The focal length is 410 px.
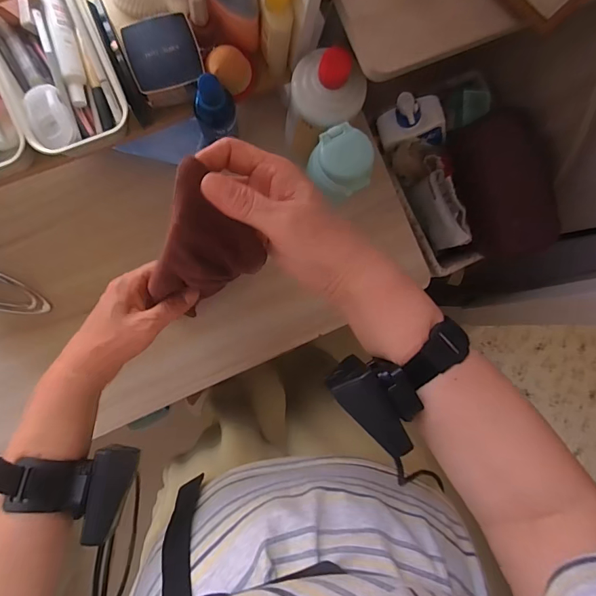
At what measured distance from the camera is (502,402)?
10.49 inches

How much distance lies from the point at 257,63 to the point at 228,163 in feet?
0.826

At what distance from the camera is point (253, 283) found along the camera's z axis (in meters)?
0.550

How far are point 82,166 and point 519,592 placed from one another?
61.3 centimetres

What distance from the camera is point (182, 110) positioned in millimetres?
452

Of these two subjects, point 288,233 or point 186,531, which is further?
point 186,531

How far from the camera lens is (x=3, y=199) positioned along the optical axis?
1.641 feet

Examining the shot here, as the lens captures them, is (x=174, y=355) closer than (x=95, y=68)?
No

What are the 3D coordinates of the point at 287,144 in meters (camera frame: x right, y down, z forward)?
(-0.014, -0.205, 0.548)

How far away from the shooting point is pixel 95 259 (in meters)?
0.564

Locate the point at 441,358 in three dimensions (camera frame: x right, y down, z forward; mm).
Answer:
(94, 39, 274)

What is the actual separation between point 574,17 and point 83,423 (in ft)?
2.231

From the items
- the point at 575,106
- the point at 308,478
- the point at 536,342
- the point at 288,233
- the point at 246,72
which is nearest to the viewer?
the point at 288,233

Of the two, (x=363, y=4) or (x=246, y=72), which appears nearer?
(x=363, y=4)

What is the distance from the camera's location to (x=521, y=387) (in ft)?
2.954

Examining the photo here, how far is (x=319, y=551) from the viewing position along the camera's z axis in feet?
1.039

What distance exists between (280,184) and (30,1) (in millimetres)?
355

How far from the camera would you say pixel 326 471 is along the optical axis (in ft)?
1.311

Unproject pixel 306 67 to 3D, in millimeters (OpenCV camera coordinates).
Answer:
(9, -234, 416)

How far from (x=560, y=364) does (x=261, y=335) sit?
68.4cm

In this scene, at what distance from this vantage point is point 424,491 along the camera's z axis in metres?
0.425

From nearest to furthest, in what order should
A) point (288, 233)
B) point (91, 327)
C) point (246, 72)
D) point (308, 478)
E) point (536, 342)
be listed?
point (288, 233) < point (91, 327) < point (308, 478) < point (246, 72) < point (536, 342)

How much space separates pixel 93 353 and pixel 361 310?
0.214m
